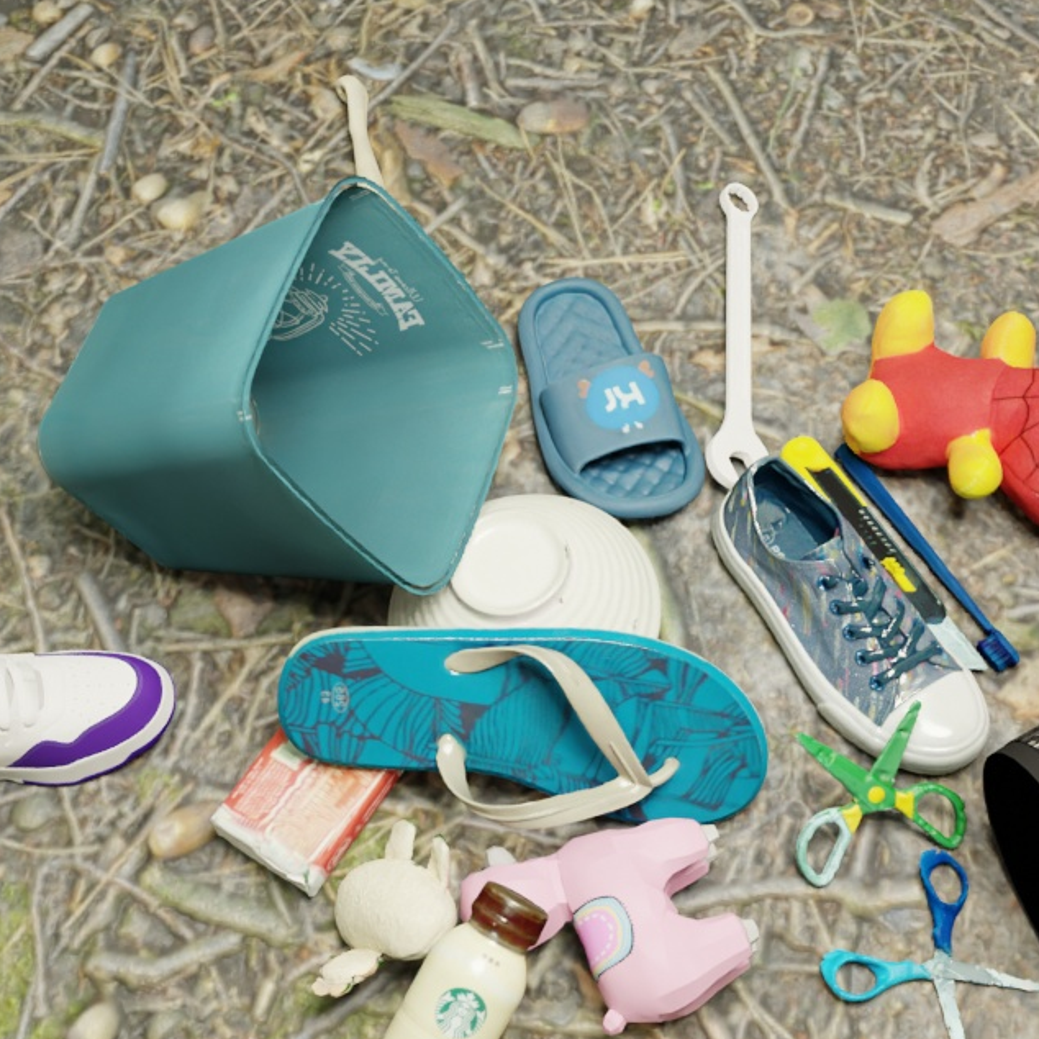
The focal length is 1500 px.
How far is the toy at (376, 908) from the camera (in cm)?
85.9
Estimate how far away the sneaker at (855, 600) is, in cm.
93.6
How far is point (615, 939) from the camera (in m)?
0.822
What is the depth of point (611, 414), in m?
1.006
